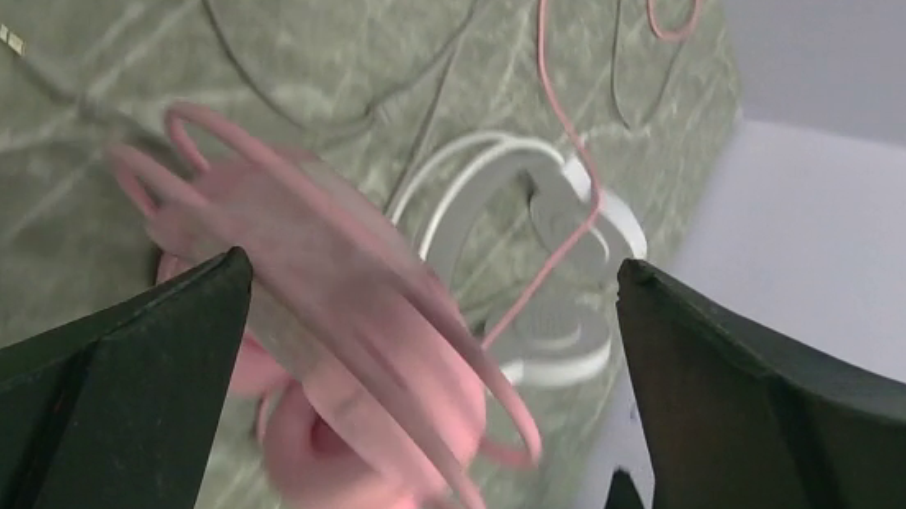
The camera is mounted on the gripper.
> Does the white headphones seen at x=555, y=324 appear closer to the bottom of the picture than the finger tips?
Yes
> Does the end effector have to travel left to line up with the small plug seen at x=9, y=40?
Yes
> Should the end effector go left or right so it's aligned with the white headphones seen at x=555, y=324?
right
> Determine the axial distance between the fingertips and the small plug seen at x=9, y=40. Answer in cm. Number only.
10.6
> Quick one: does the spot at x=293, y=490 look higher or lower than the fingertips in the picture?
Lower
